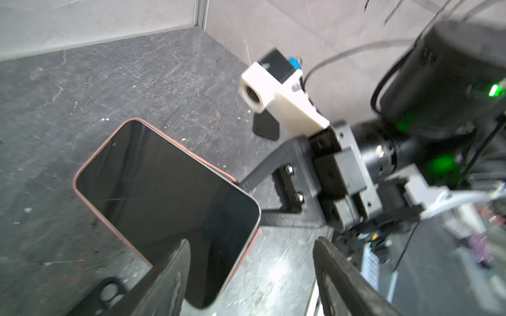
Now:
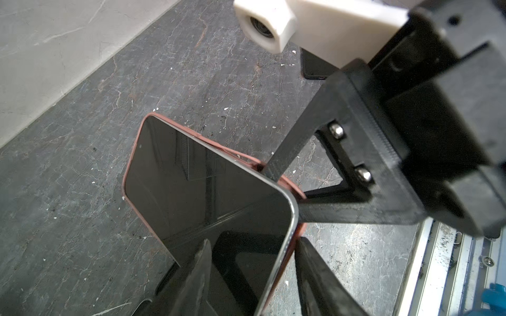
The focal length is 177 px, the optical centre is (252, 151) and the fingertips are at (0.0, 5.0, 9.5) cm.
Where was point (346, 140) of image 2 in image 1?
[294, 176]
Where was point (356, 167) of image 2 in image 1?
[296, 192]
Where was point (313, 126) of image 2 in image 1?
[277, 164]
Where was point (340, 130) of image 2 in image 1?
[291, 169]
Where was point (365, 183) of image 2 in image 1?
[299, 203]
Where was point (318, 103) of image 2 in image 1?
[282, 151]
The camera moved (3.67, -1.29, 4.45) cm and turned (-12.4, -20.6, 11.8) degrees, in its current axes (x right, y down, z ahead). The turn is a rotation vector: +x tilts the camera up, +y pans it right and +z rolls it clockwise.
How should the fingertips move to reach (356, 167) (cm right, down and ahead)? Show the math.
In image 1: (296, 192)
Lens distortion: small, but non-square pixels can throw off triangulation
Depth by eye ≈ 7.8 cm
Right of the camera = (x − centre x) × depth / focal length = (356 − 252) × 7.8 / 177 = 4.6 cm
Down from the camera = (y − centre y) × depth / focal length = (167 − 151) × 7.8 / 177 = 0.7 cm
Offset = (right, down, depth) − fingertips = (4.6, 0.7, 7.8) − (0.0, 5.0, 9.5) = (4.6, -4.3, -1.7) cm
If I closed now, would that point be between the fingertips? no
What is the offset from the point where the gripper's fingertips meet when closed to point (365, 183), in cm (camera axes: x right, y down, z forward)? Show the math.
In image 1: (299, 203)
Lens distortion: small, but non-square pixels can throw off triangulation
Depth by eye ≈ 7.7 cm
Right of the camera = (x − centre x) × depth / focal length = (365 − 252) × 7.7 / 177 = 4.9 cm
Down from the camera = (y − centre y) × depth / focal length = (183 − 151) × 7.7 / 177 = 1.4 cm
Offset = (right, down, depth) − fingertips = (4.9, 1.4, 7.7) − (0.0, 5.0, 9.5) = (4.9, -3.6, -1.8) cm
If I closed now, would that point be between the fingertips? no
